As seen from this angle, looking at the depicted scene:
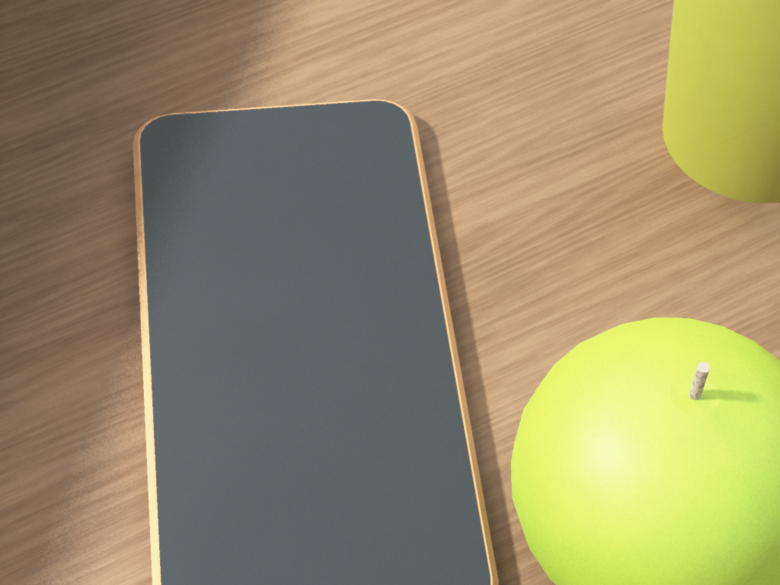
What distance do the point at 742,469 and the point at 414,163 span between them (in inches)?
5.88

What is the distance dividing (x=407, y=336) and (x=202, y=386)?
0.052m

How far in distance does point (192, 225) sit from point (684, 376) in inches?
5.86

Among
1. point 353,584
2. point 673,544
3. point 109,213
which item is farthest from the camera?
point 109,213

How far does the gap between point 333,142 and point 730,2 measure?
0.377 feet

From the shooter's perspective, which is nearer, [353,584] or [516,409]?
[353,584]

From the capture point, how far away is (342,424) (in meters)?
0.404

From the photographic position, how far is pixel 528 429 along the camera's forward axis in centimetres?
36.2

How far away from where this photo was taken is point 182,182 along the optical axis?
0.447 meters

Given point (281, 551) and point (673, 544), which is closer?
point (673, 544)

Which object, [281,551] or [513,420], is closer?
[281,551]

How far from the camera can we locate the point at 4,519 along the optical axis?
0.395 metres

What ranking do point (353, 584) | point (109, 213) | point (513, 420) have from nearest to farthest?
1. point (353, 584)
2. point (513, 420)
3. point (109, 213)

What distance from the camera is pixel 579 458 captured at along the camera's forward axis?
1.134ft

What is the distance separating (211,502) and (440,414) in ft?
0.194

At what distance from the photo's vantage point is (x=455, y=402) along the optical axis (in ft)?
1.340

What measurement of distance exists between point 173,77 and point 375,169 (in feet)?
0.233

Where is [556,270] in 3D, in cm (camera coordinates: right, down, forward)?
(4.4, -0.6, 44.4)

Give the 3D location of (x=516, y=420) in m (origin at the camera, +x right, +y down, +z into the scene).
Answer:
(0.031, 0.032, 0.416)

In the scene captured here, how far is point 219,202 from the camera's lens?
44.4cm

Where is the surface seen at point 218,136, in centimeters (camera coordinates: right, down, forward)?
(-4.7, -4.2, 45.7)

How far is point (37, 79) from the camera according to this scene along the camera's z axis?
47.9cm

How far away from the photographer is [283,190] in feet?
1.466
